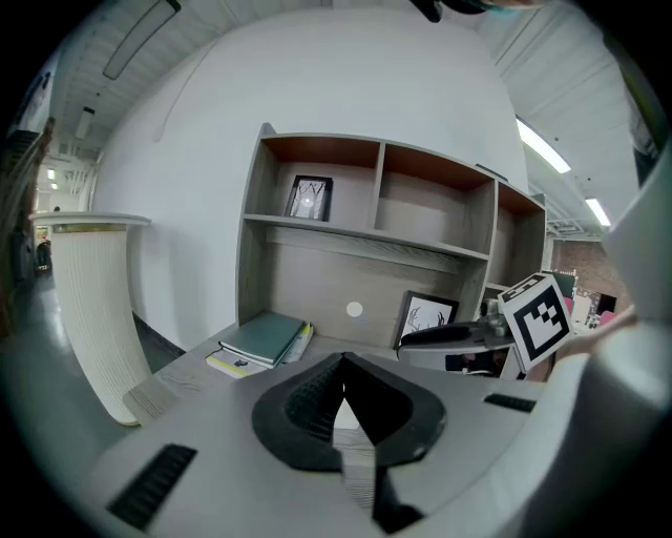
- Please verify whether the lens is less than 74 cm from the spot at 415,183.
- Yep.
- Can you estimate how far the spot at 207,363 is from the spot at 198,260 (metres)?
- Looks like 0.462 m.
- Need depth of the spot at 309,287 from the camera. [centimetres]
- Maybe 48.2 cm.
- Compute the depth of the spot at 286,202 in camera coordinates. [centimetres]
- I'd say 45.5 cm.
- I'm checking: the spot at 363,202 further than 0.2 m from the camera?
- Yep.
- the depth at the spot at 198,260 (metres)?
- It's 0.529 m away.
